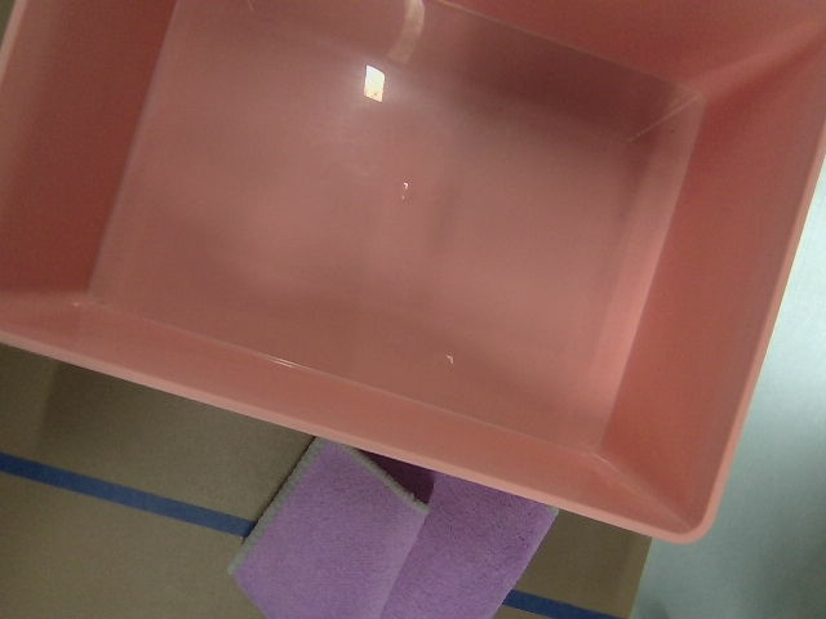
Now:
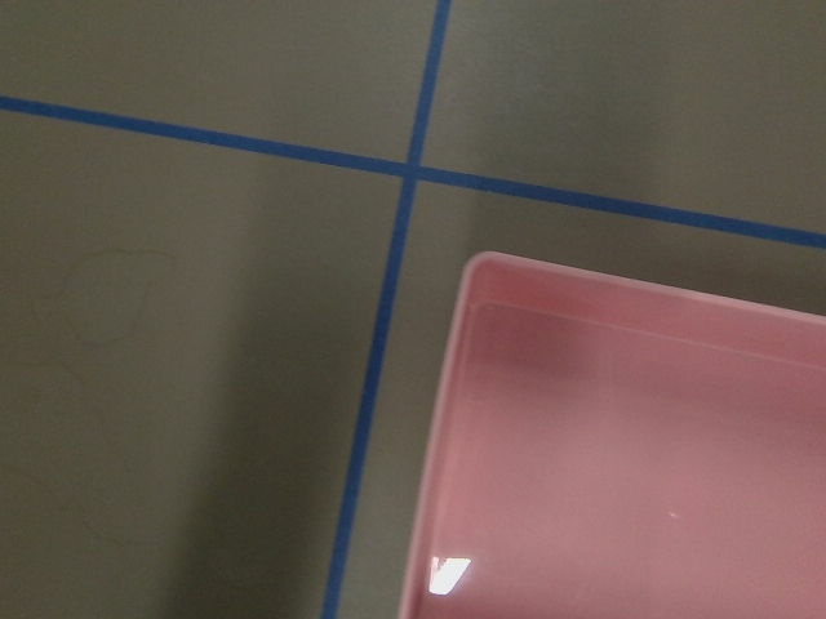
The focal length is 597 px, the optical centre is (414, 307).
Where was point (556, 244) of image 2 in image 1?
out of view
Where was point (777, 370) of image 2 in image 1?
[553, 49]
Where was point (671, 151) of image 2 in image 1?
out of view
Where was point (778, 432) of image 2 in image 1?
[542, 120]
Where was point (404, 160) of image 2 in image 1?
out of view
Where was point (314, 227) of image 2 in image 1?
out of view
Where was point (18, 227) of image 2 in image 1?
out of view
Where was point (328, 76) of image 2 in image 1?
out of view
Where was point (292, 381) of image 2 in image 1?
out of view
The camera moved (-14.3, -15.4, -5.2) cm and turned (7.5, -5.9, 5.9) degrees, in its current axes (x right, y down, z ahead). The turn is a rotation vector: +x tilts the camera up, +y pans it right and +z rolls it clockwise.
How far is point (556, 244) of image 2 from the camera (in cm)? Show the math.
In image 1: out of view, so can't triangulate
Depth by eye ≈ 41.8 cm
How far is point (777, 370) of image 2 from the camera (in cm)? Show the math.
In image 1: (553, 49)
Lens distortion: small
Without the rotation = (553, 49) rotated by (-7.5, 5.9, -5.9) degrees = (588, 116)
Parallax in y = 116 − 370 = -254 px
Pixels from centre = 116 − 307 = -191 px
Depth = (focal length × move down − pixels from centre × move ahead) ÷ parallax = (597 × (-15.4) − (-191) × (-5.2)) ÷ (-254) = (-9193.8 − 993.2) ÷ (-254) = -10187 ÷ (-254) = 40.1 cm
